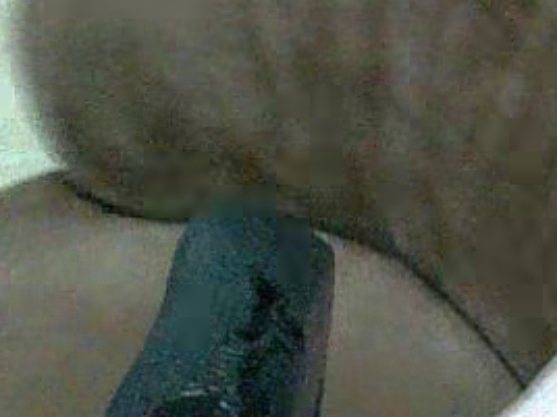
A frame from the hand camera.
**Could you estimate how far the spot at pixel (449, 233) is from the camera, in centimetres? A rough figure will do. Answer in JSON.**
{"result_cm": 57}

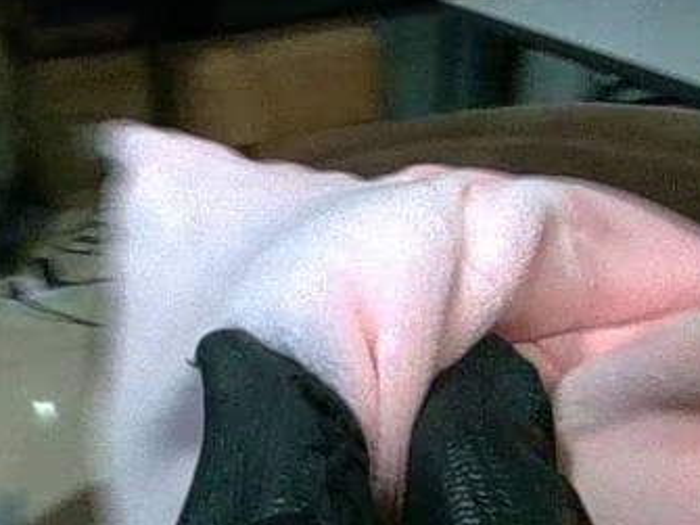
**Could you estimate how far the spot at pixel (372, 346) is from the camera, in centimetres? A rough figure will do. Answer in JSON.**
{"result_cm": 8}

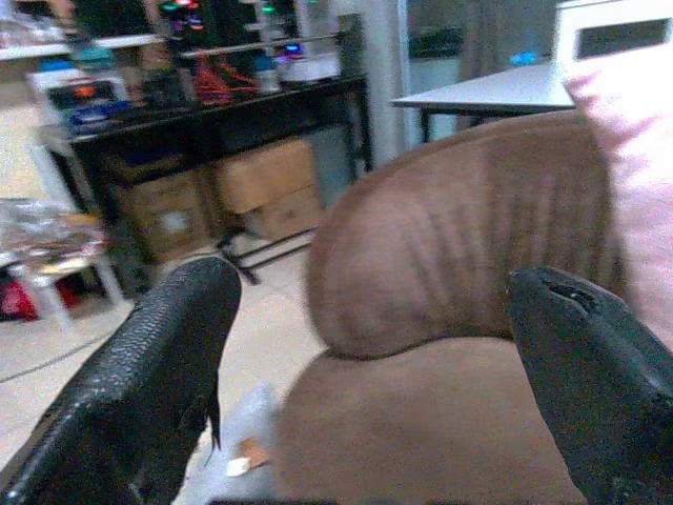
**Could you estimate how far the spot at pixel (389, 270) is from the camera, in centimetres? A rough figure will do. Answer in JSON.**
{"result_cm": 72}

